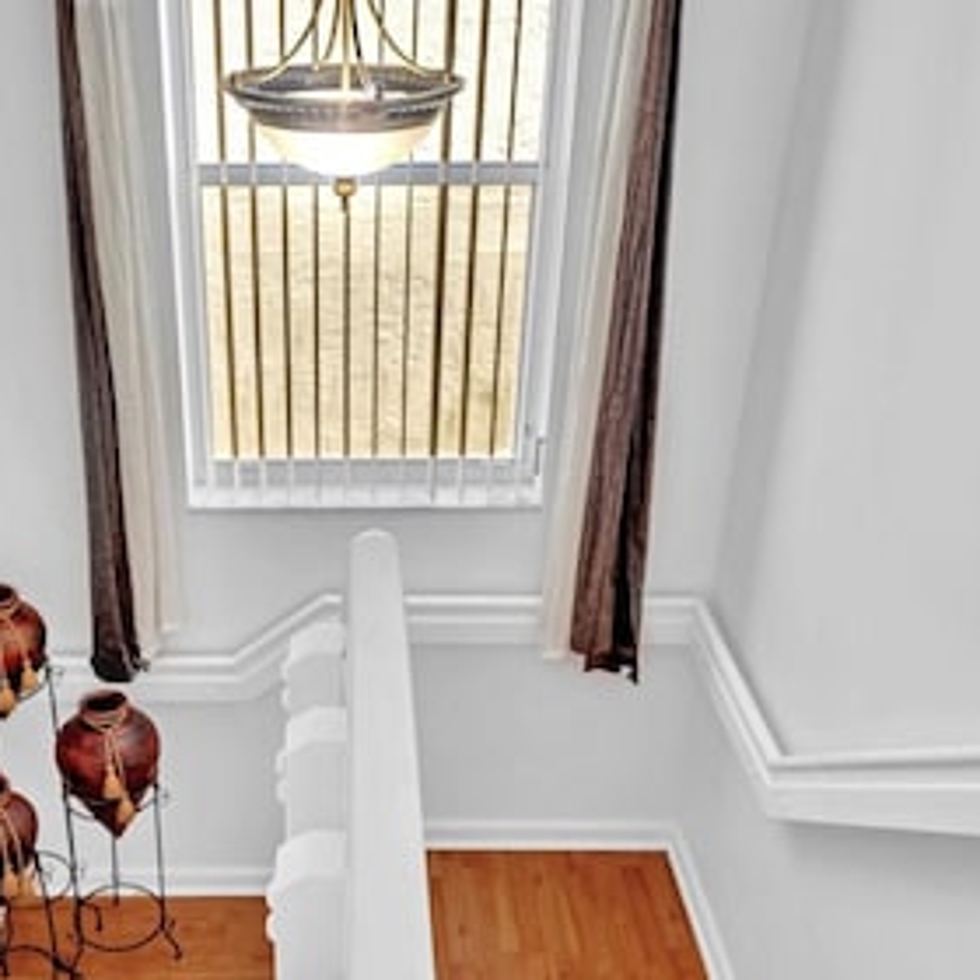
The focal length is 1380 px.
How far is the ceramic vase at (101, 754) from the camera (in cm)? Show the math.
Edge pixels: (64, 720), (155, 797)
Actual size ≈ 28.8 cm
Size in the image = √((155 - 64)² + (797 - 720)²) = 119 px
Depth = focal length × actual size / size in the image = 1380 × 28.8 / 119 = 334.0 cm
